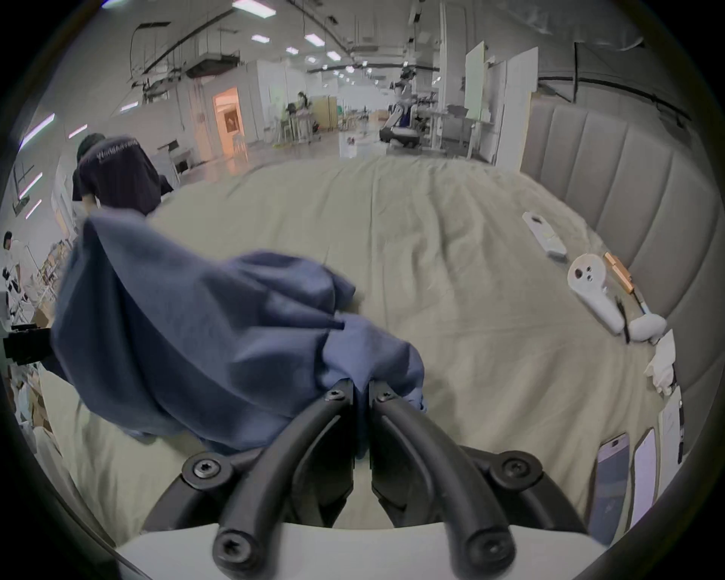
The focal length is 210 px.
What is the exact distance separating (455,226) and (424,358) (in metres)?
0.250

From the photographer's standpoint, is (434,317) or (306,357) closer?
(306,357)

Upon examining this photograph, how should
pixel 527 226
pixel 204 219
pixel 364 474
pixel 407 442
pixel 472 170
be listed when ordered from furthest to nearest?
pixel 472 170
pixel 204 219
pixel 527 226
pixel 364 474
pixel 407 442

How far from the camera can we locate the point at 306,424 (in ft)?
0.220

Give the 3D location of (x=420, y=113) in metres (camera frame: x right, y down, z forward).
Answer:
(1.037, -3.202, 2.937)

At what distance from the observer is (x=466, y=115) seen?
234.7cm

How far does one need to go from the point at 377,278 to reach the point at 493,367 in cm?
16.4

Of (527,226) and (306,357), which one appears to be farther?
(527,226)

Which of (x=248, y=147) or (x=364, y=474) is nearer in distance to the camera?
(x=364, y=474)

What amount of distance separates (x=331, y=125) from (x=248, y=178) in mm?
6191

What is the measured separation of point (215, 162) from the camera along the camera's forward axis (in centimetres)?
444.5

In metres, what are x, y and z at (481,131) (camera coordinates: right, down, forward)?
(1.882, -2.517, 2.439)

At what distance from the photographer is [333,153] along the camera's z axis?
3.110 m

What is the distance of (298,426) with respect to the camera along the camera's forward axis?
0.066 m

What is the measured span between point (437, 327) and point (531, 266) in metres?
0.206

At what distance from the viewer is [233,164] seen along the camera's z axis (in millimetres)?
3748

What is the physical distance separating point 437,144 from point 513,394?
4.723 meters

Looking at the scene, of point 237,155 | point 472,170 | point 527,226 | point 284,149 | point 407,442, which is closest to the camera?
point 407,442

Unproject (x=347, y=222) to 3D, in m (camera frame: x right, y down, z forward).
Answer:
(-0.027, -0.116, 0.354)

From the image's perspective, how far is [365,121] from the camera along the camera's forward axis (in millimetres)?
4799

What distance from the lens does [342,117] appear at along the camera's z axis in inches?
188.64

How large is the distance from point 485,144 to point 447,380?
365.1 cm

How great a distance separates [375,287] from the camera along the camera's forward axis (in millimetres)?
247
